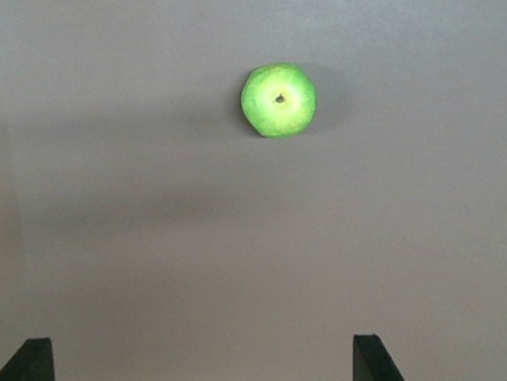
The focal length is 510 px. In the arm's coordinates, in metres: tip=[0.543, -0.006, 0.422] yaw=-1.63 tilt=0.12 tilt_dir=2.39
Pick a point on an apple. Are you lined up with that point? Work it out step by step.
Apple: at (277, 100)
Where the gripper would land: (252, 137)
Gap right in the picture ≈ 0.027 m
Gap up in the picture ≈ 0.047 m
Picture right, in the arm's axes = (cos(yaw), sin(yaw)) = (cos(-1.63), sin(-1.63)) = (-0.059, -0.998)
Picture up, in the arm's axes = (-sin(yaw), cos(yaw)) = (0.998, -0.059)
Move = gap right * picture right + gap up * picture up = 0.027 * (-0.059, -0.998) + 0.047 * (0.998, -0.059) = (0.045, -0.030) m
Target = tip + move = (0.543, -0.006) + (0.045, -0.030) = (0.588, -0.036) m
Length of the move = sqrt(0.045^2 + (-0.030)^2) = 0.054 m
Lined up (within 0.02 m)? 0.054 >= 0.02, so no
